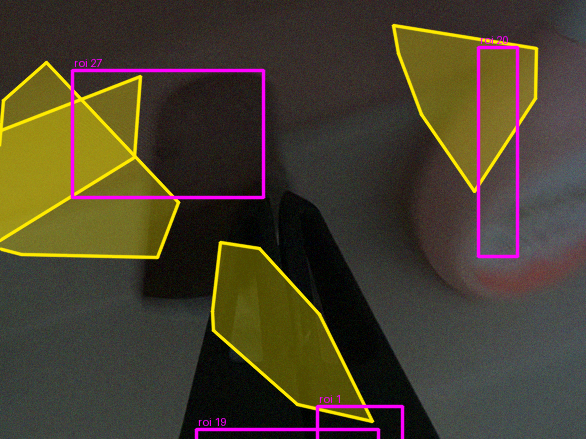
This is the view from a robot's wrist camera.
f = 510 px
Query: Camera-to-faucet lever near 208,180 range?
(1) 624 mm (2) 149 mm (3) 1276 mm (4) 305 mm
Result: (2)
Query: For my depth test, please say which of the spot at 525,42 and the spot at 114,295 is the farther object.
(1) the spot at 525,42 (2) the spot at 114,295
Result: (2)
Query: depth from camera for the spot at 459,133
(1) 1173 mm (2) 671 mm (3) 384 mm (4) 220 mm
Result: (4)
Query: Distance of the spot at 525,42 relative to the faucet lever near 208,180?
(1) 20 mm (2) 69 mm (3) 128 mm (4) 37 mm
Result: (3)
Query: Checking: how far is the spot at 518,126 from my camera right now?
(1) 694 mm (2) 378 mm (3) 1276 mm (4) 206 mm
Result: (4)
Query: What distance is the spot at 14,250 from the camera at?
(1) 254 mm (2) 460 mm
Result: (1)
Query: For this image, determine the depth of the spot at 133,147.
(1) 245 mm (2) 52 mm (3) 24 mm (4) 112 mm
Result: (1)
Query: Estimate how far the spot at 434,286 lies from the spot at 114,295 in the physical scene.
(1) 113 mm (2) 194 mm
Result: (2)
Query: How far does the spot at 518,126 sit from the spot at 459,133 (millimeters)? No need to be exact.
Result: 22 mm
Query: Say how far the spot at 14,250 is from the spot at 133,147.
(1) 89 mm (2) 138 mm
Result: (1)
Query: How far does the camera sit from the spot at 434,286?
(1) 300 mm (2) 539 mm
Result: (1)
